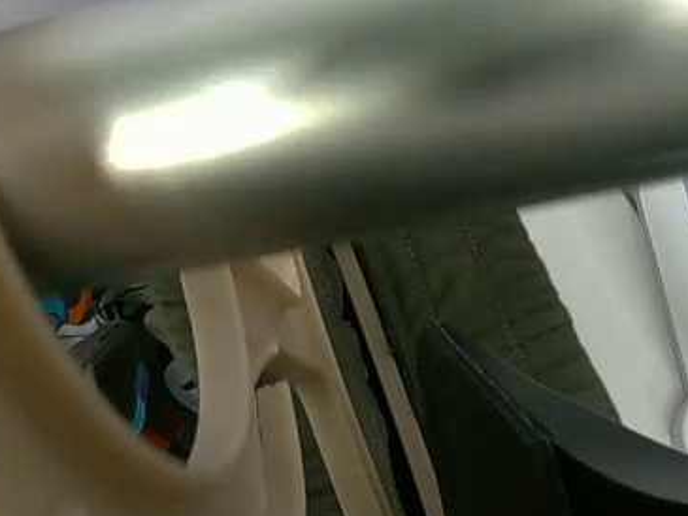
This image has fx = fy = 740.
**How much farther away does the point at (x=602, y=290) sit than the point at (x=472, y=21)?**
0.449 metres

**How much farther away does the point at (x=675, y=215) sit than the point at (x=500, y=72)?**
0.436 metres

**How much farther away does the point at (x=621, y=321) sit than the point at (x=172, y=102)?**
0.437 metres

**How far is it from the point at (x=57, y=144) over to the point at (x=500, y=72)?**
0.044 metres

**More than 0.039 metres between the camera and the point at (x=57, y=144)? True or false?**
true

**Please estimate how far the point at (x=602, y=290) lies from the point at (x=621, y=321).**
0.024 metres

